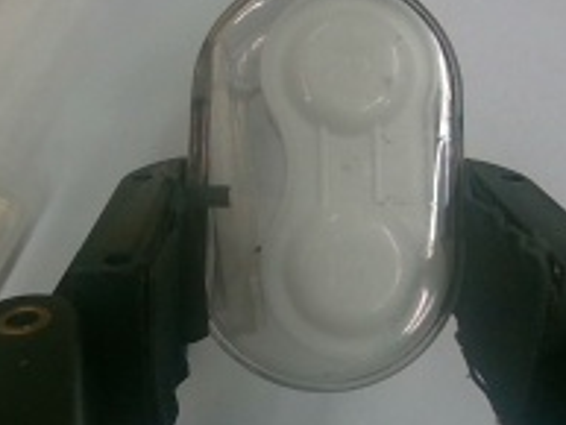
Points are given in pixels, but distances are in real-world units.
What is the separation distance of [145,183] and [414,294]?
0.040 metres

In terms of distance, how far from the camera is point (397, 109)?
3.36 inches

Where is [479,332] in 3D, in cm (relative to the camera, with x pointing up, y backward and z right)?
(-1.6, -8.5, 2.6)

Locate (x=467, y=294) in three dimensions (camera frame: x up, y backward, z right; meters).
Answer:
(-0.011, -0.088, 0.025)

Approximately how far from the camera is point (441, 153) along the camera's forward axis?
0.087 m

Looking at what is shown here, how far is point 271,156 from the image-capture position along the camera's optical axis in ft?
0.277

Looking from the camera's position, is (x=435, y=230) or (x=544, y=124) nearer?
(x=435, y=230)

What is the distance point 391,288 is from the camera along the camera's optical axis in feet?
0.271

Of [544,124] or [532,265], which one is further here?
[544,124]

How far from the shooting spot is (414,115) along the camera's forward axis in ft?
0.283

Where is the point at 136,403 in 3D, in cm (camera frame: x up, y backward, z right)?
(-2.2, -7.4, -1.7)

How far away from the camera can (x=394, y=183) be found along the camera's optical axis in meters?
0.084

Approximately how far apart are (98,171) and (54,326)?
14.9 cm

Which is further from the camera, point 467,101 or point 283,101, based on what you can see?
point 467,101

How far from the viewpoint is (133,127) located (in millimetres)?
211

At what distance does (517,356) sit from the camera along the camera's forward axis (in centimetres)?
7.4

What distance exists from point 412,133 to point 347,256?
0.062 feet

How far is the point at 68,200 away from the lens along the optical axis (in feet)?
0.677

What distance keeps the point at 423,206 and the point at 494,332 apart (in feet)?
0.059

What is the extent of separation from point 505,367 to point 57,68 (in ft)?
0.617
